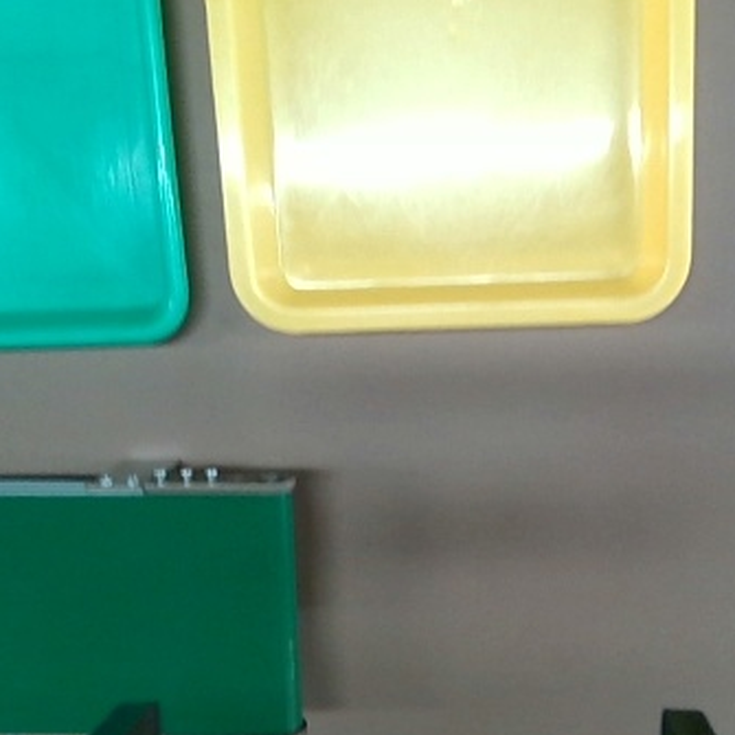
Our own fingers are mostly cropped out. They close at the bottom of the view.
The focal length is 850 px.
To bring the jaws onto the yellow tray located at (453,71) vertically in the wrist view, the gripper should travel 22.2 centimeters up.
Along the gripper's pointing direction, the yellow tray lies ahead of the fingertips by 35.2 centimeters.
